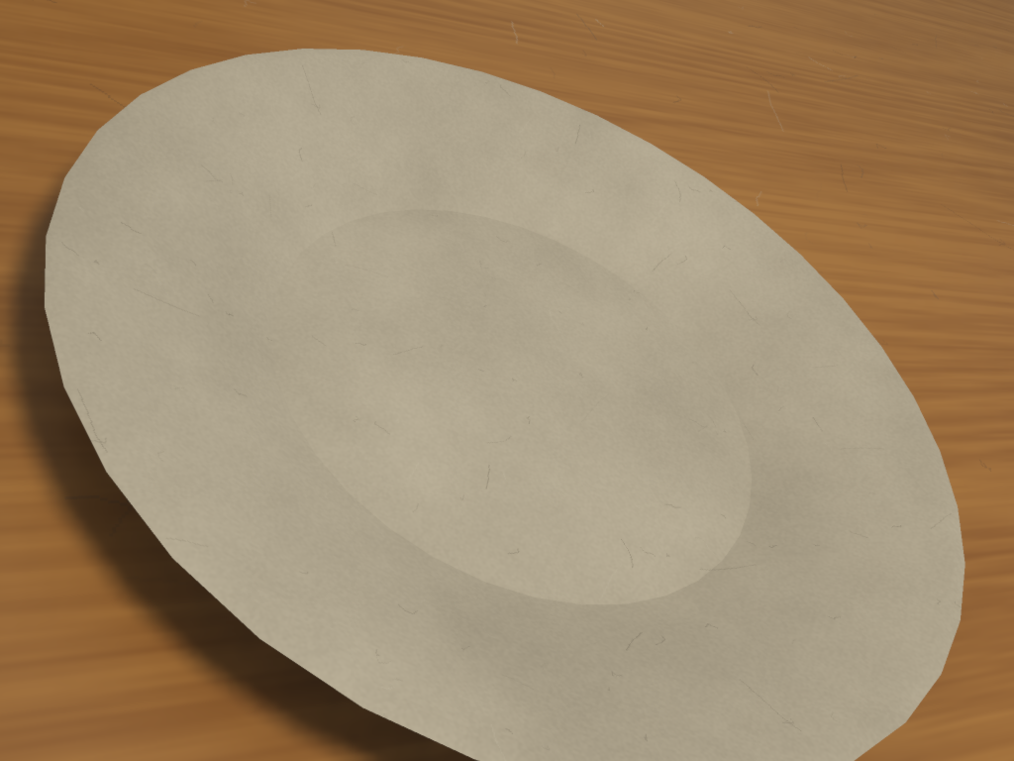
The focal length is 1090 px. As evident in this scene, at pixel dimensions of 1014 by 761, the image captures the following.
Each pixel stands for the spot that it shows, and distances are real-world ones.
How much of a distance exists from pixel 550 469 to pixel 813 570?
0.175 ft

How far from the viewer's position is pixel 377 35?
0.988 feet

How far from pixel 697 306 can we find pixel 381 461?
0.332ft

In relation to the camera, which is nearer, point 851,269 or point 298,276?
point 298,276

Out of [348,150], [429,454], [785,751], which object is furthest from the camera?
[348,150]

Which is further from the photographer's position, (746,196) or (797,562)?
(746,196)

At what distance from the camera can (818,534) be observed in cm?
21.4

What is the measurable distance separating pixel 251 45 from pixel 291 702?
17.7cm

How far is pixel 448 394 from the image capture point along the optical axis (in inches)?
8.16

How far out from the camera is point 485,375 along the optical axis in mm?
216

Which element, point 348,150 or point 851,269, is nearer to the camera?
point 348,150

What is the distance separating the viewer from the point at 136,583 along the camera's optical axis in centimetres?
15.9

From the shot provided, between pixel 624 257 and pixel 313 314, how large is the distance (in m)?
0.09

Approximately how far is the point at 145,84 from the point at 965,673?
21.5 cm

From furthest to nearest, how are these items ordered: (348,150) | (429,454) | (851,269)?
(851,269), (348,150), (429,454)

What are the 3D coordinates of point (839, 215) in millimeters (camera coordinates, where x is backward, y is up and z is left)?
(-341, 52, -104)

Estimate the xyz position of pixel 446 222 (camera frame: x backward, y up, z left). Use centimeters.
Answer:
(-24.6, 3.6, 1.4)

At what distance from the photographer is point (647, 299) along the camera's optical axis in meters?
0.26

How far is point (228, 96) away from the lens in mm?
223

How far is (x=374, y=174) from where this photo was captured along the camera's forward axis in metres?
0.24

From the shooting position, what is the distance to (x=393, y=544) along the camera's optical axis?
0.577 feet

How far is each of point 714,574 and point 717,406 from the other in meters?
0.05

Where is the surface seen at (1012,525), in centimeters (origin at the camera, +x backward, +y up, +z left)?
(-26.1, -3.5, -12.2)
